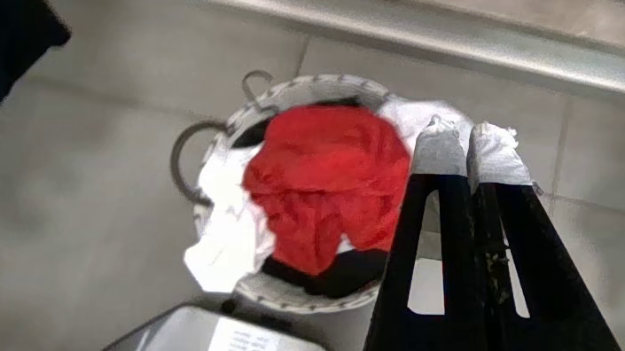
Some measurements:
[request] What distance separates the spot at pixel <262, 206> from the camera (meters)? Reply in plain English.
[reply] Seen from the camera, the spot at pixel <262, 206> lies at a depth of 0.827 meters.
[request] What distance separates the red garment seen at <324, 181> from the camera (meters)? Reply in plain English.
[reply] Seen from the camera, the red garment seen at <324, 181> lies at a depth of 0.771 meters.
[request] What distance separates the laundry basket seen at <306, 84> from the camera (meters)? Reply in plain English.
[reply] Seen from the camera, the laundry basket seen at <306, 84> lies at a depth of 0.923 meters.
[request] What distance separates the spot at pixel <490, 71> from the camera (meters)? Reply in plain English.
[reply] Seen from the camera, the spot at pixel <490, 71> lies at a depth of 1.202 meters.
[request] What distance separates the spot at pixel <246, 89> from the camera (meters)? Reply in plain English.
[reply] Seen from the camera, the spot at pixel <246, 89> lies at a depth of 1.273 meters.
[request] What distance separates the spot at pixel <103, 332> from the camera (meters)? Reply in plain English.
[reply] Seen from the camera, the spot at pixel <103, 332> lies at a depth of 1.217 meters.
